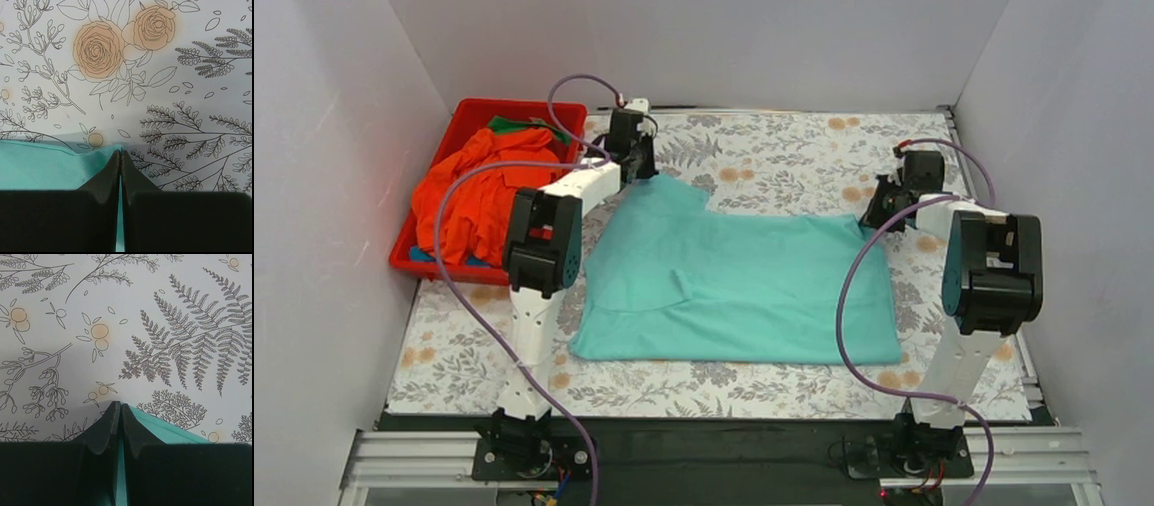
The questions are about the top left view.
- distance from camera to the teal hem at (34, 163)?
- 180 millimetres
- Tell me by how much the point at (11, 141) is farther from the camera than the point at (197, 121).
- 54 millimetres
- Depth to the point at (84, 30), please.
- 143 millimetres
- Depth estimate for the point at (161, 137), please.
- 142 millimetres
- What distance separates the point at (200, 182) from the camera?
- 140 millimetres
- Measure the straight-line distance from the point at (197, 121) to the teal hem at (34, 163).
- 140 millimetres
